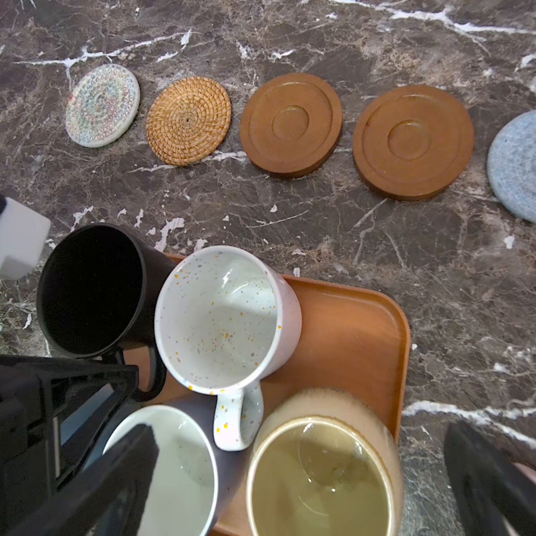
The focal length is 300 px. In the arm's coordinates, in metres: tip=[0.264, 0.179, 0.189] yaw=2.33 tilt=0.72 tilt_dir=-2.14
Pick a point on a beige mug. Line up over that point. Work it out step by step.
Beige mug: at (322, 474)
Spot straight below the gripper: (329, 388)
Error right in the image ≈ -0.012 m
Error up in the image ≈ -0.067 m
Image right, in the arm's axes = (cos(yaw), sin(yaw)) = (cos(2.33), sin(2.33)) = (-0.688, 0.725)
Image up, in the arm's axes = (-sin(yaw), cos(yaw)) = (-0.725, -0.688)
Move = error right × image right + error up × image up = -0.012 × (-0.688, 0.725) + (-0.067) × (-0.725, -0.688) = (0.057, 0.037) m
Goal = tip + move = (0.264, 0.179) + (0.057, 0.037) = (0.321, 0.216) m
Length of the move = √(0.057² + 0.037²) = 0.068 m
Lined up already (within 0.02 m)? 0.068 ≥ 0.02, so no
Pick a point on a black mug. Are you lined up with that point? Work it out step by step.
Black mug: at (90, 287)
Spot straight below the gripper: (329, 388)
Error right in the image ≈ -0.194 m
Error up in the image ≈ 0.070 m
Image right, in the arm's axes = (cos(yaw), sin(yaw)) = (cos(2.33), sin(2.33)) = (-0.688, 0.725)
Image up, in the arm's axes = (-sin(yaw), cos(yaw)) = (-0.725, -0.688)
Move = error right × image right + error up × image up = -0.194 × (-0.688, 0.725) + 0.070 × (-0.725, -0.688) = (0.083, -0.189) m
Goal = tip + move = (0.264, 0.179) + (0.083, -0.189) = (0.347, -0.010) m
Length of the move = √(0.083² + (-0.189)²) = 0.206 m
Lined up (within 0.02 m)? 0.206 ≥ 0.02, so no
